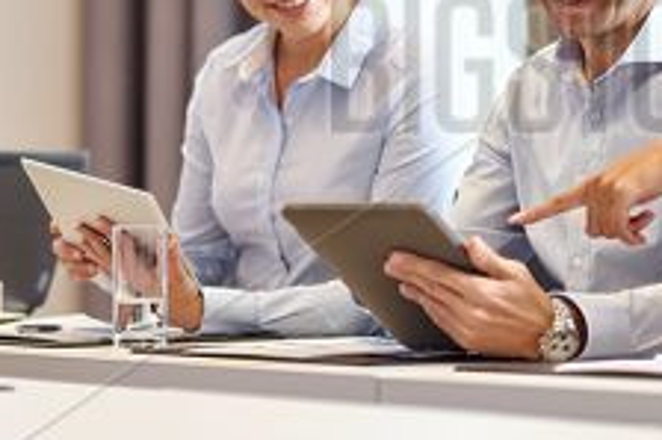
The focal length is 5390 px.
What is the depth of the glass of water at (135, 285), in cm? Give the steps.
Edge pixels: (138, 225), (140, 343)
Real span ≈ 10.7 cm
Span in the image = sqrt((140 - 138)^2 + (343 - 225)^2) = 118 px
Distance = focal length * real span / span in the image = 5390 * 10.7 / 118 = 488.8 cm
